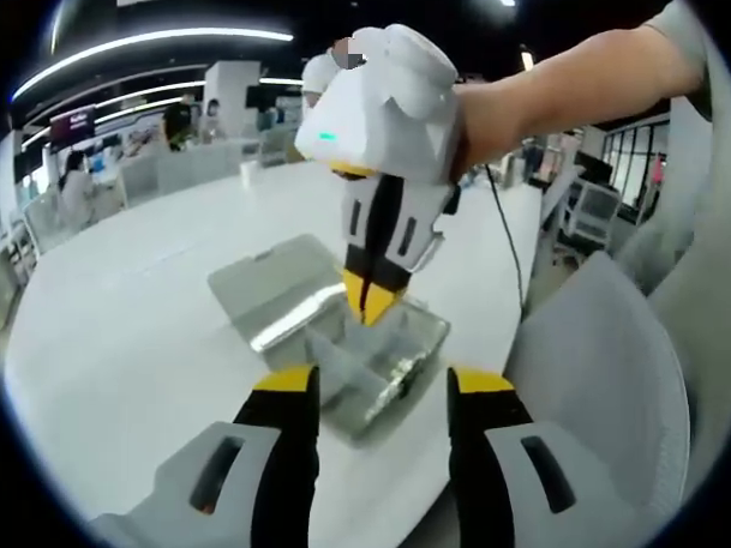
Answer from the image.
Compute the depth of point (276, 260) in camera coordinates. (Unit: inches) Roughly is fine.
12 in

Tell me which of point (265, 155) and point (544, 167) sits nearer to the lens.
Point (265, 155)

What is the depth separation between point (225, 427) and point (421, 342), the farther of the two? (Unit: inches) Roughly is fine.
8 in

